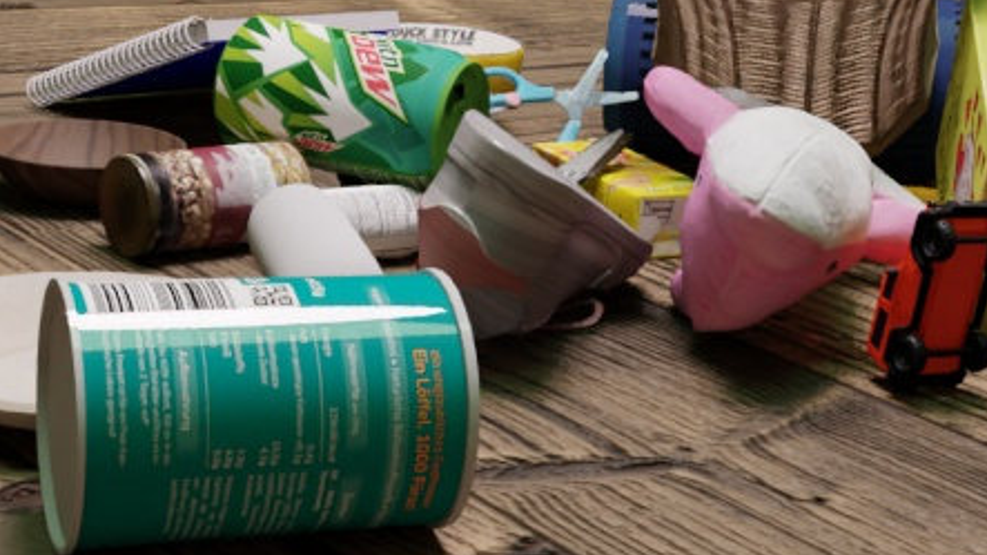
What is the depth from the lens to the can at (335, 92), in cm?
118.3
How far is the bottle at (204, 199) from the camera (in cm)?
112.8
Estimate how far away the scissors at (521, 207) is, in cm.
117.5
